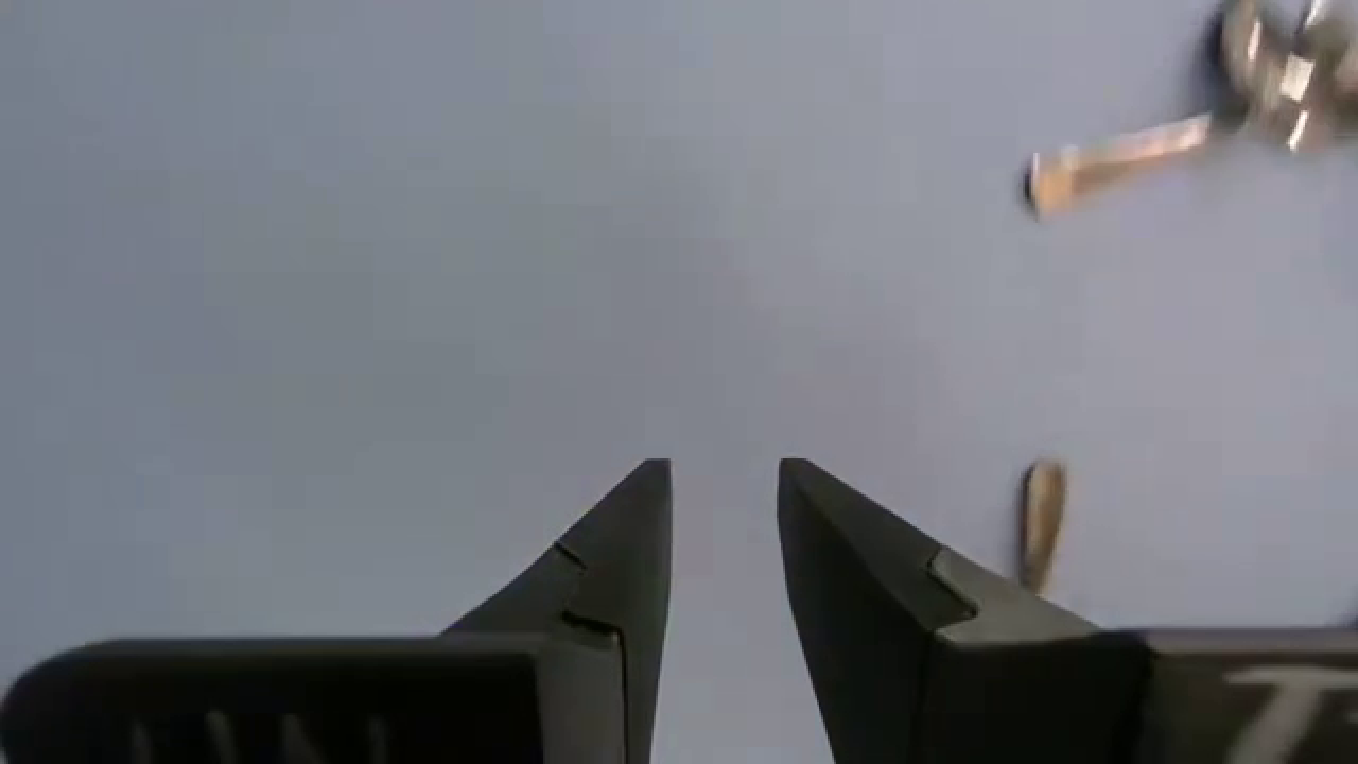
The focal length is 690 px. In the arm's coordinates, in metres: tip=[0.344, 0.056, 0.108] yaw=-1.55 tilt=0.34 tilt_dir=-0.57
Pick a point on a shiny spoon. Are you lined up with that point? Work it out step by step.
Shiny spoon: pixel (1289, 71)
Where the gripper would land: (640, 410)
Offset right in the image ≈ 0.264 m
Offset up in the image ≈ 0.131 m
Image right, in the arm's axes = (cos(yaw), sin(yaw)) = (cos(-1.55), sin(-1.55)) = (0.021, -1.000)
Image up, in the arm's axes = (-sin(yaw), cos(yaw)) = (1.000, 0.021)
Move = offset right × image right + offset up × image up = 0.264 × (0.021, -1.000) + 0.131 × (1.000, 0.021) = (0.137, -0.261) m
Goal = tip + move = (0.344, 0.056) + (0.137, -0.261) = (0.481, -0.205) m
Distance to move = √(0.137² + (-0.261)²) = 0.295 m
Lined up (within 0.02 m)? 0.295 ≥ 0.02, so no
